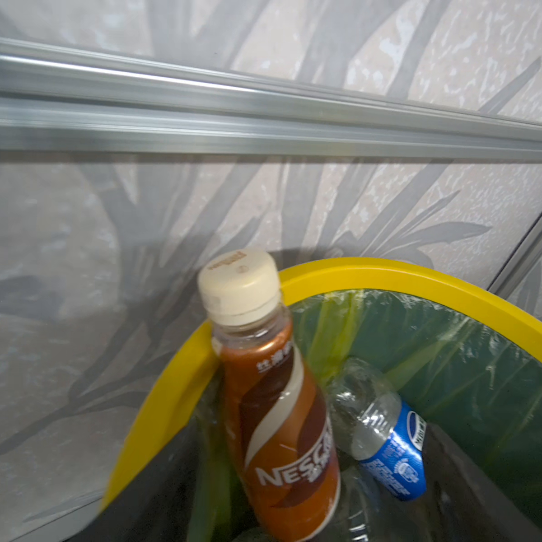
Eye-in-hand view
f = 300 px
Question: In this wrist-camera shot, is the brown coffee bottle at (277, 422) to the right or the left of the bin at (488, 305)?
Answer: Left

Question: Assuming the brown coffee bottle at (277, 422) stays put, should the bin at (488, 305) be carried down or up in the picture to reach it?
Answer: Down

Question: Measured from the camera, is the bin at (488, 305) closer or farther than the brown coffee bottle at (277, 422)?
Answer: Farther

